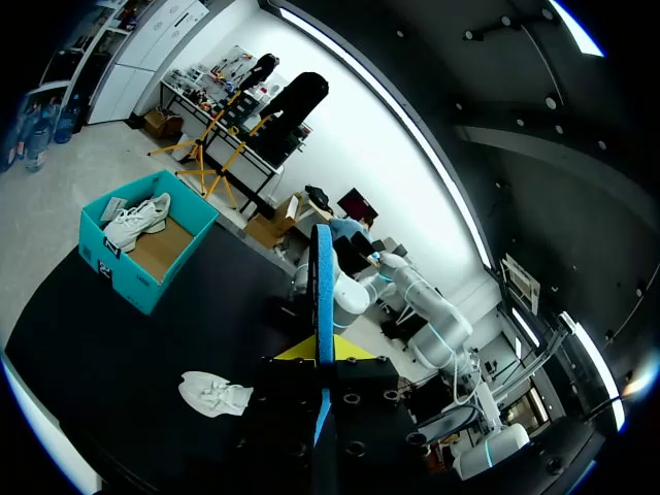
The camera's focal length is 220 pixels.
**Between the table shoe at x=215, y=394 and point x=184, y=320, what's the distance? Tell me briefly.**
Close to 0.244 m.

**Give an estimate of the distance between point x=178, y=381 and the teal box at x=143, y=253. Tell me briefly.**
Around 0.388 m.

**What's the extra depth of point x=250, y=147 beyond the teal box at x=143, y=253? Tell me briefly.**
1.851 m.

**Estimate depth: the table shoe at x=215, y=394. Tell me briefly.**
Close to 0.344 m.

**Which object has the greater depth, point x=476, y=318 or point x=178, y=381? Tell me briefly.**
That would be point x=476, y=318.

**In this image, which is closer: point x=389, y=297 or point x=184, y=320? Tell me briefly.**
Should be point x=184, y=320.

